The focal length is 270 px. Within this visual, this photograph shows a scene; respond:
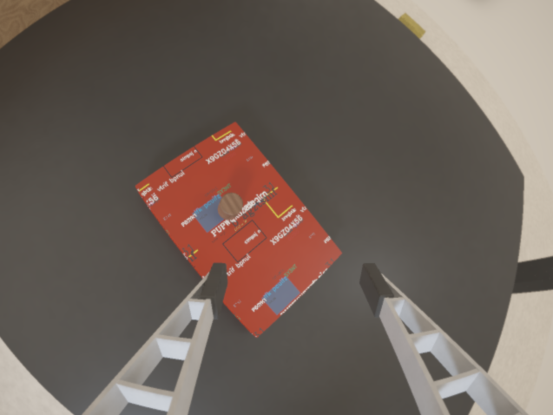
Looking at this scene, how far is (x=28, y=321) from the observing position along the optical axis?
174mm

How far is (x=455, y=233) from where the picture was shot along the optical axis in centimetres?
38.5

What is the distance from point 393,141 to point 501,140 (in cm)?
51.6

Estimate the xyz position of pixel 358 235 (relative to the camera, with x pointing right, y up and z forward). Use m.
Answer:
(0.102, -0.035, 0.318)

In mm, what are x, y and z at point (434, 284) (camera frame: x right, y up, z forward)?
(237, -115, 343)

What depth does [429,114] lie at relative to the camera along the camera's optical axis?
1.461ft

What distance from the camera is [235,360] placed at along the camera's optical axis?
237 millimetres

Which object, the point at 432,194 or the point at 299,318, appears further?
the point at 432,194

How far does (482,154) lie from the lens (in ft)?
1.617

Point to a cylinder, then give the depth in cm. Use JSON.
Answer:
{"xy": [230, 206], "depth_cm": 22.7}

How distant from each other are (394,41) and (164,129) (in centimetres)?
53.5

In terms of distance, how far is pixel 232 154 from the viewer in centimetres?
26.4

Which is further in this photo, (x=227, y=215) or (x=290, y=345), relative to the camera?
(x=290, y=345)

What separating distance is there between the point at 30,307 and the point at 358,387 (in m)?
0.383

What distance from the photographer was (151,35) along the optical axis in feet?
0.980

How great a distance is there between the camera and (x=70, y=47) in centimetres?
25.4

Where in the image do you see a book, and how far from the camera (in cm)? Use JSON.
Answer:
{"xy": [248, 242], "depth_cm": 24.7}

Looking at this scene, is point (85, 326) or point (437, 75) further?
point (437, 75)

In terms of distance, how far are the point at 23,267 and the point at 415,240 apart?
0.491 m
